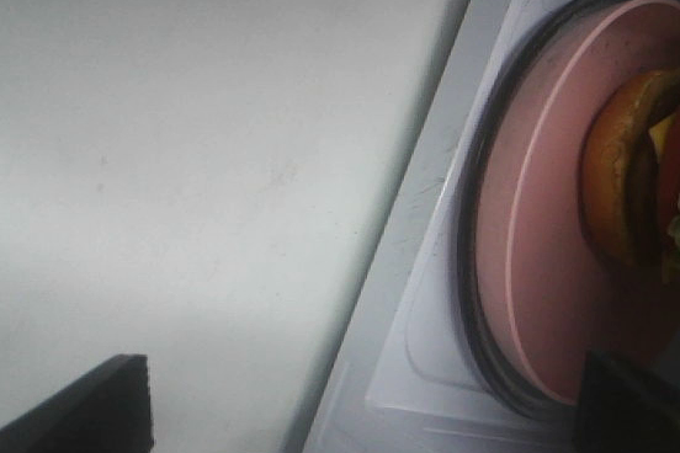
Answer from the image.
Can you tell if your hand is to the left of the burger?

yes

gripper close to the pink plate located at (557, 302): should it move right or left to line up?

right

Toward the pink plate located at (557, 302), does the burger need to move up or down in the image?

down

